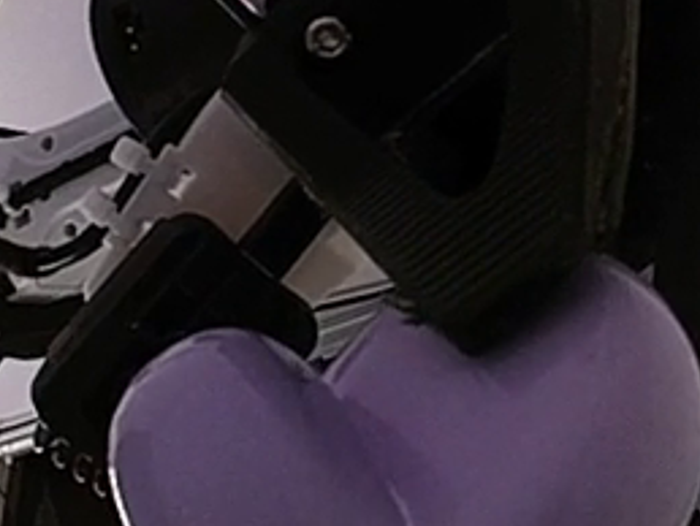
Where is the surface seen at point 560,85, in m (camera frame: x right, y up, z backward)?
(0.020, 0.017, -0.086)

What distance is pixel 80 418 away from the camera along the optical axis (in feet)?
0.535

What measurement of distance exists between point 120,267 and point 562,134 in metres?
0.112

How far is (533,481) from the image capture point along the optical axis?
69 mm

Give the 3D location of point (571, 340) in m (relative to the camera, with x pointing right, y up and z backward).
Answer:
(0.018, -0.007, -0.076)

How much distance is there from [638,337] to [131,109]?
0.184m

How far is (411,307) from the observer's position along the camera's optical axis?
3.40 inches

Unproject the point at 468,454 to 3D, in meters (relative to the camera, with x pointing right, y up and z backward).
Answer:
(0.009, -0.015, -0.073)

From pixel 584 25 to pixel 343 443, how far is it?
48 millimetres

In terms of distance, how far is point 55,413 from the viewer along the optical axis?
0.163 m

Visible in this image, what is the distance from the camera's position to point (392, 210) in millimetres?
93

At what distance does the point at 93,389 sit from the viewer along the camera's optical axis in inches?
6.41

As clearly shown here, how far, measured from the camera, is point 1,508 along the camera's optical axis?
3.595 meters

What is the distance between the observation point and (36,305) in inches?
14.01

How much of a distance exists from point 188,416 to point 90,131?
0.283 meters

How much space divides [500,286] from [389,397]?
0.014m

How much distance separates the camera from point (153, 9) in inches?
8.84
